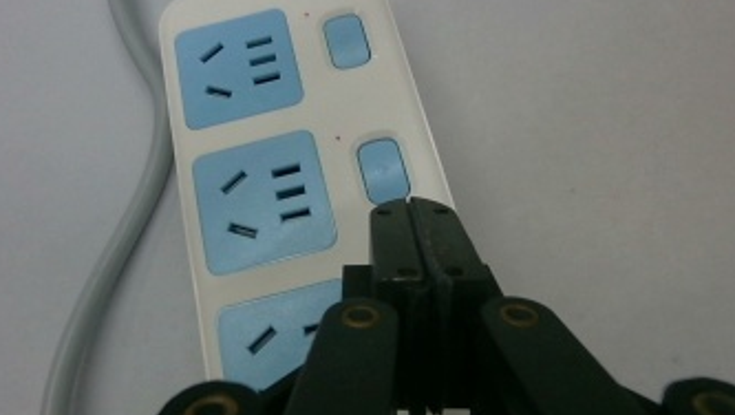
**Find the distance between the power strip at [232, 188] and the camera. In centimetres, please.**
12.9 cm

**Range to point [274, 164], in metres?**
0.130 m

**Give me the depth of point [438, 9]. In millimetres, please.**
178 mm

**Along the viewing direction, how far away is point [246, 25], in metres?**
0.143 m

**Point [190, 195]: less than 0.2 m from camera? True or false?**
true

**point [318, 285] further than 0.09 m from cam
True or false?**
true

